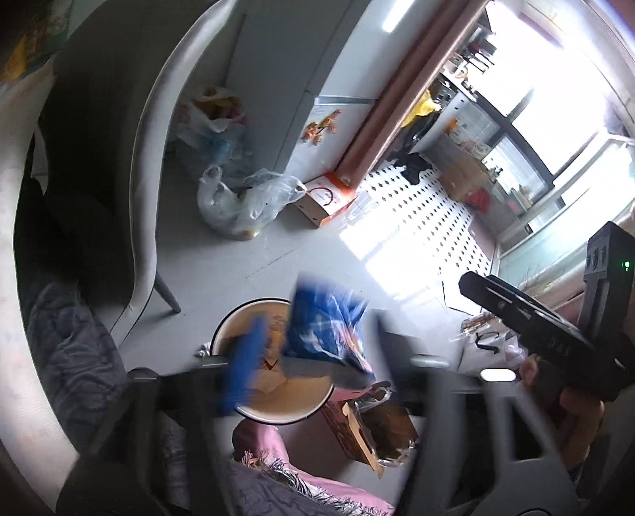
> Please compute the straight-line distance between the spot at pixel (426, 99) and the spot at pixel (443, 279). Measure in mm.
1065 millimetres
> Say which is nearer to the lens: the spot at pixel (443, 279) or the spot at pixel (426, 99).
the spot at pixel (426, 99)
> Tell me how far it is between the spot at pixel (171, 308) and the spot at pixel (440, 260). Measure in mm.
1524 millimetres
> Does the spot at pixel (440, 260) sit beyond the 2000 millimetres mark from the camera?
nope
> How far is the spot at pixel (158, 354) from the spot at pixel (290, 253)? Measure in mm.
664 millimetres
